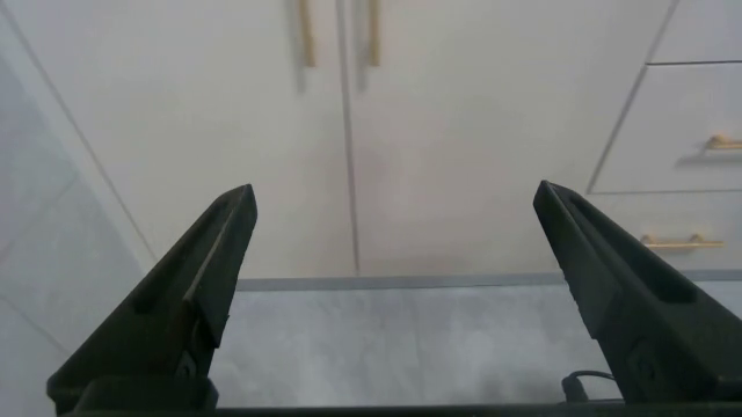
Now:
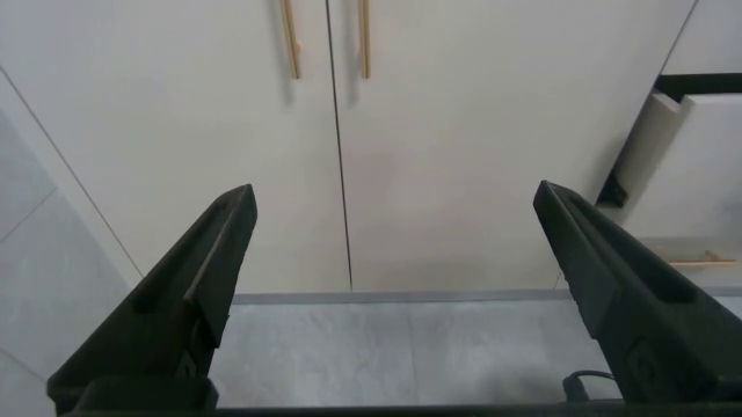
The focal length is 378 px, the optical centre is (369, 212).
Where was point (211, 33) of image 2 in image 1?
[230, 25]
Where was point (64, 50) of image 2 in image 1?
[92, 42]
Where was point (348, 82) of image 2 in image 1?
[357, 72]
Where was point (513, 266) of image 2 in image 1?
[512, 251]
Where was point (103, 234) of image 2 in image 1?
[121, 220]
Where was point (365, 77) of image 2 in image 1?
[374, 66]
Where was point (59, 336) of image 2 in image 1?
[81, 316]
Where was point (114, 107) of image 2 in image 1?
[136, 96]
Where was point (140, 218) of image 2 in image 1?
[157, 204]
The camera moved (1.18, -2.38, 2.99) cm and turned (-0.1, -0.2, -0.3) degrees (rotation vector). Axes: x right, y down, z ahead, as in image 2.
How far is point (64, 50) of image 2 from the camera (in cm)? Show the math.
In image 1: (92, 42)
Lens distortion: small
Corrected for the turn = (92, 42) rotated by (0.1, 0.2, 0.3) degrees = (95, 40)
Parallax in x = 95 - 64 = 31 px
Pixels from centre = 95 - 369 = -274 px
Depth = (focal length * move right - pixels from centre * move ahead) / parallax = (378 * 1.18 - (-274) * 2.99) / 31 = (446.04 - (-819.26)) / 31 = 1265.3 / 31 = 40.8 cm
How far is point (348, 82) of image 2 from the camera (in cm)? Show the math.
In image 1: (357, 72)
Lens distortion: small
Corrected for the turn = (357, 72) rotated by (0.1, 0.2, 0.3) degrees = (359, 71)
Parallax in x = 359 - 348 = 11 px
Pixels from centre = 359 - 369 = -10 px
Depth = (focal length * move right - pixels from centre * move ahead) / parallax = (378 * 1.18 - (-10) * 2.99) / 11 = (446.04 - (-29.9)) / 11 = 475.94 / 11 = 43.3 cm
